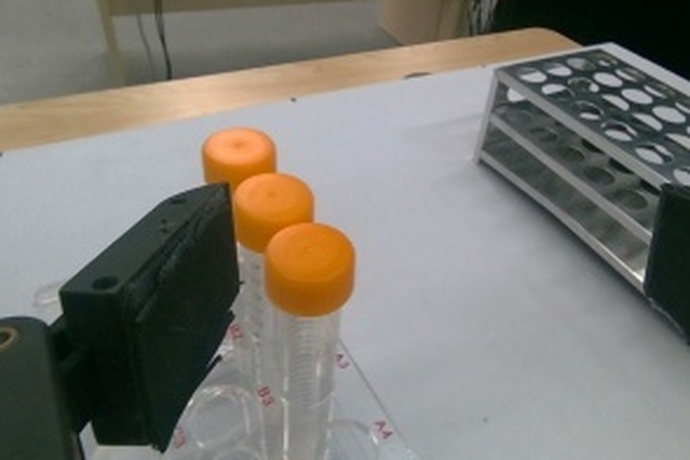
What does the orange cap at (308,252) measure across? roughly 1.9 cm
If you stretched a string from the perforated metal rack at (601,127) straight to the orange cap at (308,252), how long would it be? roughly 22.0 cm
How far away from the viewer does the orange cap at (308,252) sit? roughly 11.6 cm
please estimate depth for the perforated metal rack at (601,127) roughly 28.1 cm
